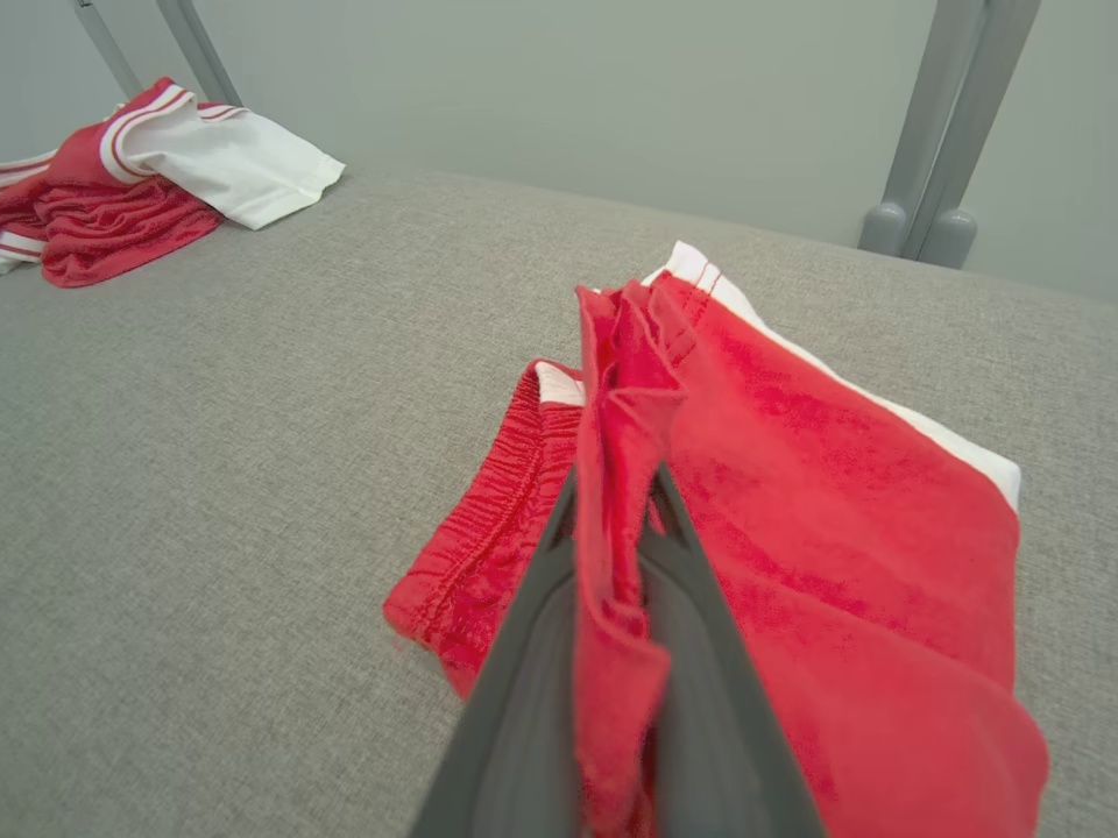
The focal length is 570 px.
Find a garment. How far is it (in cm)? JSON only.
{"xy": [97, 205], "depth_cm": 34.6}
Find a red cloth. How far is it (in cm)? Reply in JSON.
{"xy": [44, 207], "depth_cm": 35.7}
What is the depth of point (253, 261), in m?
0.338
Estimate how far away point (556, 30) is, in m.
0.568
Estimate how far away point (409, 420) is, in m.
0.239
